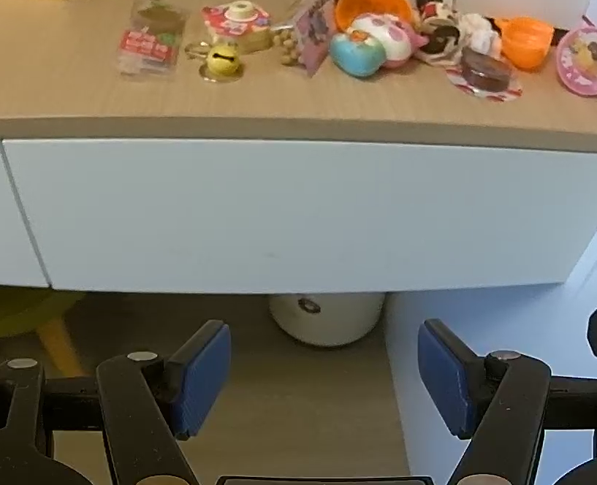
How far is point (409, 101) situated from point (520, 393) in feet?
1.035

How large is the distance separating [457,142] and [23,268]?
36.2 cm

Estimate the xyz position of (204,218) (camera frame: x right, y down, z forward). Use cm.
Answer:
(-6.9, -1.7, 40.1)

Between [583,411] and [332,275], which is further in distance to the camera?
[332,275]

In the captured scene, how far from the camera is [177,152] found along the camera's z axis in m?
0.356

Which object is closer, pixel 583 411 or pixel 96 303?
pixel 583 411

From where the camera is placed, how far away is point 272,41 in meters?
0.406

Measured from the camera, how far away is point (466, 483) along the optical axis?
0.064 m

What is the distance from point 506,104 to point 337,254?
0.173 metres

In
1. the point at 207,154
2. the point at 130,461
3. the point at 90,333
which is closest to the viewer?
the point at 130,461

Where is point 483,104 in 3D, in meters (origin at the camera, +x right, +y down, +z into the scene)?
(0.135, -0.100, 0.381)

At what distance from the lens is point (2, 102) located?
334 millimetres

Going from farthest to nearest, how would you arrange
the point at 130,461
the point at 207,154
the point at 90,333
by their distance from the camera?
the point at 90,333 → the point at 207,154 → the point at 130,461

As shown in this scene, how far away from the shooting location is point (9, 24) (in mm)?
415

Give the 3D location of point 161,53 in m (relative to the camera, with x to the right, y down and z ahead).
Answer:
(-0.102, -0.138, 0.384)

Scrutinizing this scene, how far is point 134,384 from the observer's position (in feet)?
0.296

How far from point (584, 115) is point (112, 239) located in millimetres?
381

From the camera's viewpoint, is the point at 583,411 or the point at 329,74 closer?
the point at 583,411

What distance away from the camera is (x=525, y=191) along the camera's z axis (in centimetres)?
39.9

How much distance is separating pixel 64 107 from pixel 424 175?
0.822 ft

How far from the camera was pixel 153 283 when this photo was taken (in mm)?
449

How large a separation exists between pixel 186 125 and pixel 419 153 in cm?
15.7

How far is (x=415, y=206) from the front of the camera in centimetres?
39.8
